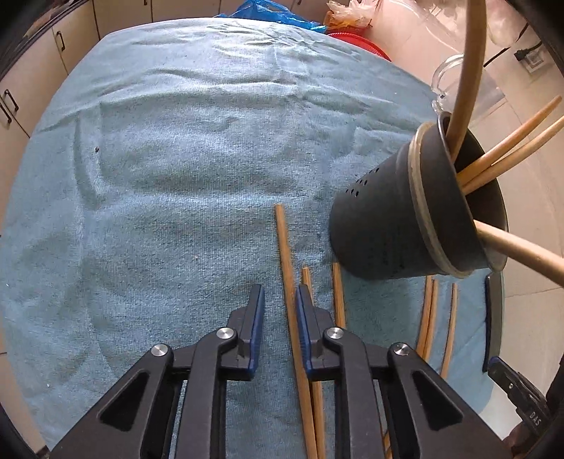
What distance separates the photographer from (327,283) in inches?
5.54

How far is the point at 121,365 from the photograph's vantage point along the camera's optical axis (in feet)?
0.297

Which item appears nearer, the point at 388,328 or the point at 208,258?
the point at 208,258

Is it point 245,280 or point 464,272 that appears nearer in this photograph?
point 464,272

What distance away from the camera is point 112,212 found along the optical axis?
112 millimetres

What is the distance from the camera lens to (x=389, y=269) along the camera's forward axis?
11.2 centimetres

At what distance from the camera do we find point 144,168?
125mm

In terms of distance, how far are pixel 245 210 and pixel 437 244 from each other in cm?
11.1

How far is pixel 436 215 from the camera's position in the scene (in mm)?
67

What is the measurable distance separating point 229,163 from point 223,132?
1.14 inches

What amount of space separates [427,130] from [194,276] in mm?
144

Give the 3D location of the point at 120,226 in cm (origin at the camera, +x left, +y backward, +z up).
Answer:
(10.3, -11.2, 0.6)

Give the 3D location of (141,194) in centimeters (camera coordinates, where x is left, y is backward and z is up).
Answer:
(9.2, -12.1, 2.7)

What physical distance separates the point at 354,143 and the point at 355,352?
6.91 inches

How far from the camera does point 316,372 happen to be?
0.064m

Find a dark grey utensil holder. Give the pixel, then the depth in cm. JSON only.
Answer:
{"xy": [405, 215], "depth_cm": 8.2}

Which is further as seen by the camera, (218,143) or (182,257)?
(218,143)

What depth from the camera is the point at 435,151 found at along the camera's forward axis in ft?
0.206

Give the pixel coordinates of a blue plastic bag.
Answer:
[271, 13]
